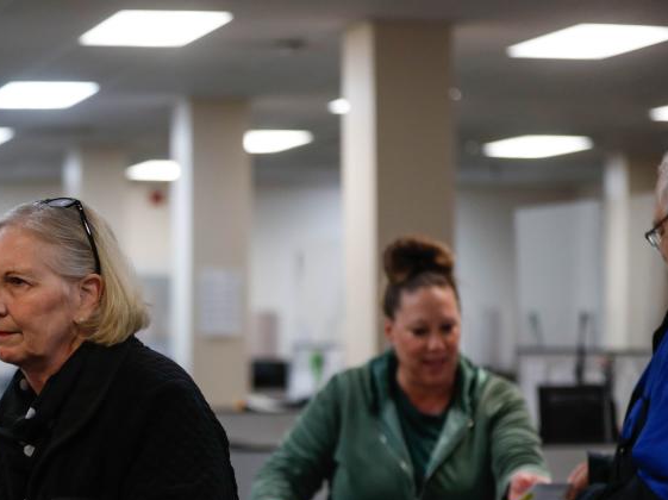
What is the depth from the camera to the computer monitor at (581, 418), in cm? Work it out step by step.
Edge pixels: (537, 414), (615, 414)
Physical size across the line of sight: about 38.6 cm
Size in the image = 615 - 537 = 78 px
Focal length: about 1590 px
Depth = focal length * physical size / size in the image = 1590 * 38.6 / 78 = 786.8 cm
